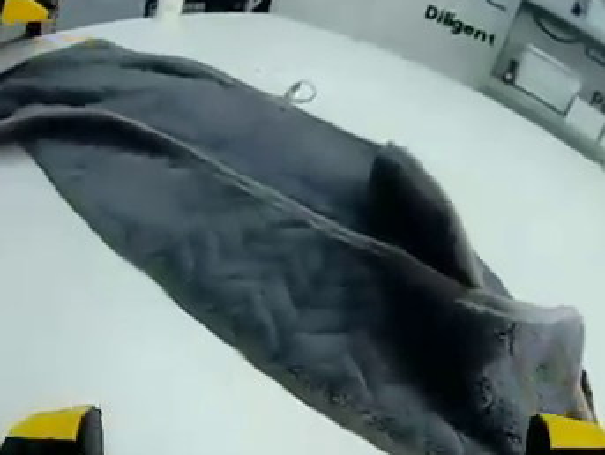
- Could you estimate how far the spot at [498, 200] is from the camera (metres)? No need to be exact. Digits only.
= 0.36
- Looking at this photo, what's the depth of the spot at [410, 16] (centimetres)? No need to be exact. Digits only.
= 230
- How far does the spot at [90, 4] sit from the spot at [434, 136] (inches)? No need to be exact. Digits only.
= 102
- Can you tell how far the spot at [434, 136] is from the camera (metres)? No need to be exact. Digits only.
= 0.46
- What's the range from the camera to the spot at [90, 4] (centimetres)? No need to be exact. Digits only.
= 190
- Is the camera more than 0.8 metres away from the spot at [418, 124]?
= Nope
